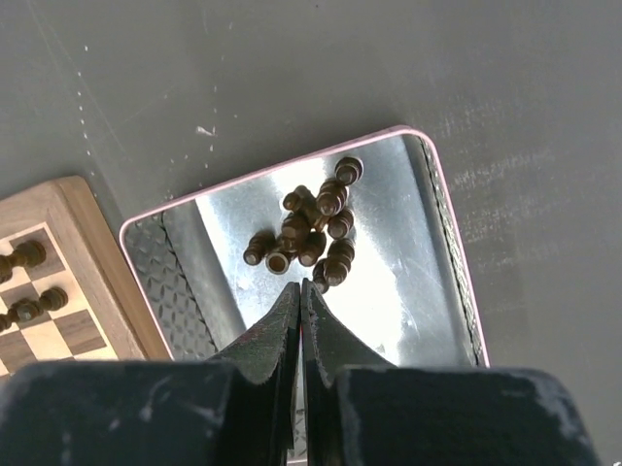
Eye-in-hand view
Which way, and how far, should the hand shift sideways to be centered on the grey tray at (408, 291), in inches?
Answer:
right by 2.6 in
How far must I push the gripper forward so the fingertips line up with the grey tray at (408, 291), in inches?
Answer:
1.8 in
